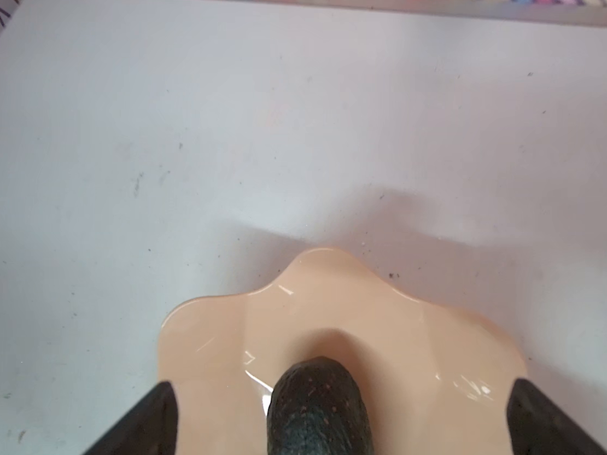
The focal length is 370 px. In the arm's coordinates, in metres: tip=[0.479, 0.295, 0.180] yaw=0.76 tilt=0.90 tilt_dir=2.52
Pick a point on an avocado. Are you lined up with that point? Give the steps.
Avocado: pixel (319, 432)
Where the gripper would land if lowered vertically: (392, 376)
Offset right in the image ≈ -0.035 m
Offset up in the image ≈ -0.024 m
Image right, in the arm's axes = (cos(yaw), sin(yaw)) = (cos(0.76), sin(0.76)) = (0.725, 0.689)
Image up, in the arm's axes = (-sin(yaw), cos(yaw)) = (-0.689, 0.725)
Move = offset right × image right + offset up × image up = -0.035 × (0.725, 0.689) + (-0.024) × (-0.689, 0.725) = (-0.009, -0.042) m
New position = tip + move = (0.479, 0.295) + (-0.009, -0.042) = (0.470, 0.253) m
Distance to move = √((-0.009)² + (-0.042)²) = 0.043 m
Lined up (within 0.02 m)? 0.043 ≥ 0.02, so no
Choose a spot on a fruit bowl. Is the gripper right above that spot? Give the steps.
Fruit bowl: pixel (436, 366)
Where the gripper would land if lowered vertically: (392, 376)
Offset right in the image ≈ 0.027 m
Offset up in the image ≈ 0.005 m
Image right, in the arm's axes = (cos(yaw), sin(yaw)) = (cos(0.76), sin(0.76)) = (0.725, 0.689)
Image up, in the arm's axes = (-sin(yaw), cos(yaw)) = (-0.689, 0.725)
Move = offset right × image right + offset up × image up = 0.027 × (0.725, 0.689) + 0.005 × (-0.689, 0.725) = (0.016, 0.022) m
New position = tip + move = (0.479, 0.295) + (0.016, 0.022) = (0.495, 0.317) m
Distance to move = √(0.016² + 0.022²) = 0.027 m
Lined up (within 0.02 m)? 0.027 ≥ 0.02, so no
